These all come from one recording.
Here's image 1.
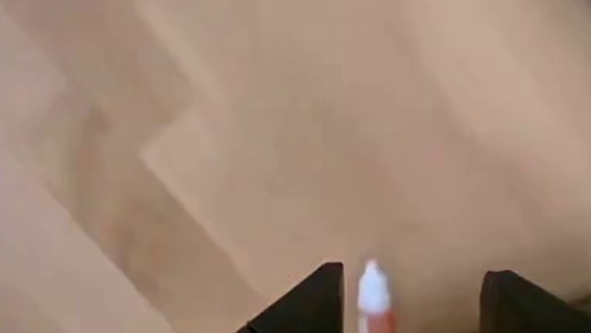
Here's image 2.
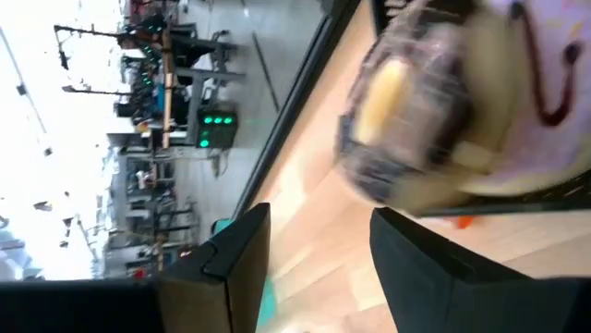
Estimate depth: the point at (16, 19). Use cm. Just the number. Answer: 343.3
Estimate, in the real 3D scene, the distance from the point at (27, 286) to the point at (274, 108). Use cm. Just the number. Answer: 272.2
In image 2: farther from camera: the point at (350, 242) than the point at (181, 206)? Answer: No
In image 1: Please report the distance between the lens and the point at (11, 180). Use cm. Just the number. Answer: 27.8
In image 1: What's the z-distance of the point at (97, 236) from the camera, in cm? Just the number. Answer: 27.5
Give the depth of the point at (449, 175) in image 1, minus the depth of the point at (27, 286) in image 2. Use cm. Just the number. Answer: 22.4
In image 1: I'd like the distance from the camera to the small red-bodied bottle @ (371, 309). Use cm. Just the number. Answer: 26.3
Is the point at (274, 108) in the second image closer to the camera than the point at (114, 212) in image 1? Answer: No
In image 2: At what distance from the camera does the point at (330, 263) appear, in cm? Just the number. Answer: 33.7
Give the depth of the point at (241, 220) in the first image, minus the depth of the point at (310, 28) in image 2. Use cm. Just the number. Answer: -181.0
